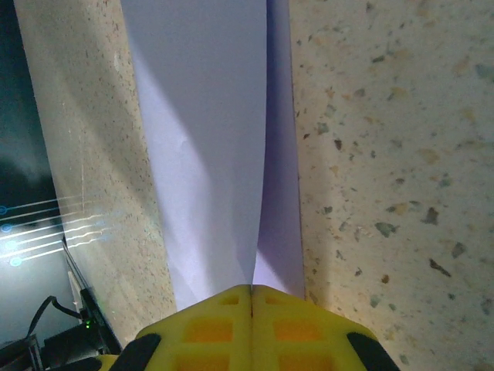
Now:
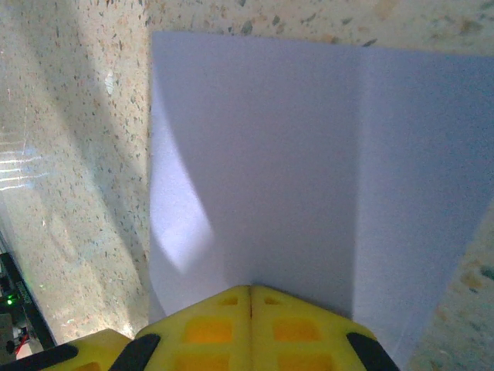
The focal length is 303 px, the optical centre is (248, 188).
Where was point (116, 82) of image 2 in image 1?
[119, 58]
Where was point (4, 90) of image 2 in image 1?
[68, 134]
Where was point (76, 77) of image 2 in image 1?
[100, 79]
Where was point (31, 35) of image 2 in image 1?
[75, 72]
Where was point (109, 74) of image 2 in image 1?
[115, 56]
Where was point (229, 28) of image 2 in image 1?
out of view
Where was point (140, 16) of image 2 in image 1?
out of view
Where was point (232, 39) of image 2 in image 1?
out of view
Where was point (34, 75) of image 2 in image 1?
[80, 103]
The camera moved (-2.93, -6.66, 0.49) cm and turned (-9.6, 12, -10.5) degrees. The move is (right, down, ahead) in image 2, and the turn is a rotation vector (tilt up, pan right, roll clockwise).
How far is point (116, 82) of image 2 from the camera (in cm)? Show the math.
In image 1: (119, 58)
Lens distortion: small
With the camera's turn undone = (119, 58) rotated by (9.6, -12, 10.5) degrees = (55, -63)
Parallax in y = -63 - 82 = -145 px
Pixels from centre = -63 - 188 = -251 px
Depth = (focal length · move down - pixels from centre · move ahead) / parallax = (303 · (-6.66) - (-251) · 0.49) / (-145) = (-2017.98 - (-122.99)) / (-145) = -1894.99 / (-145) = 13.1 cm
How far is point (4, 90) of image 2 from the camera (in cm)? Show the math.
In image 1: (68, 134)
Lens distortion: small
With the camera's turn undone = (68, 134) rotated by (9.6, -12, 10.5) degrees = (-25, 18)
Parallax in y = 18 - 90 = -72 px
Pixels from centre = 18 - 188 = -170 px
Depth = (focal length · move down - pixels from centre · move ahead) / parallax = (303 · (-6.66) - (-170) · 0.49) / (-72) = (-2017.98 - (-83.3)) / (-72) = -1934.68 / (-72) = 26.9 cm
